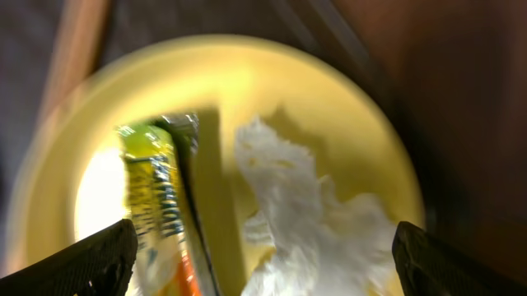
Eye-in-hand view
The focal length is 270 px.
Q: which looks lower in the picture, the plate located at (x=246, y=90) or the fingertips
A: the fingertips
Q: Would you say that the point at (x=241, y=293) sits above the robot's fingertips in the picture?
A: no
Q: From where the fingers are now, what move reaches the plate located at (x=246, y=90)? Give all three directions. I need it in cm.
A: 0.7 cm left / 4.3 cm up / 5.4 cm forward
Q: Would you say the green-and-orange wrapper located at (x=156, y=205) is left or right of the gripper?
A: left
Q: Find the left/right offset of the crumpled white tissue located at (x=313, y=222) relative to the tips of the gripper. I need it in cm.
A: 2.5 cm right
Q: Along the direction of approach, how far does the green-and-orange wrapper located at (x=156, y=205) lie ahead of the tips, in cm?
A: approximately 2.9 cm
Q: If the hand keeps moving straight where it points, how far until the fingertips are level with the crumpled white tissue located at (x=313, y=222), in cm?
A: approximately 3.1 cm
